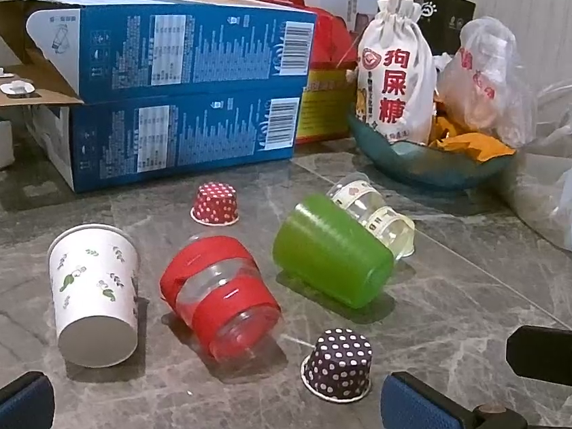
If only the left half of the picture were blacked out, would the white paper cup at column 93, row 258 be mostly blacked out too?
[A] no
[B] yes
=> B
In a left-right flipped copy of this picture, which side would the green cup at column 320, row 243 be on relative to the white paper cup at column 93, row 258, left or right?
[A] left
[B] right
=> A
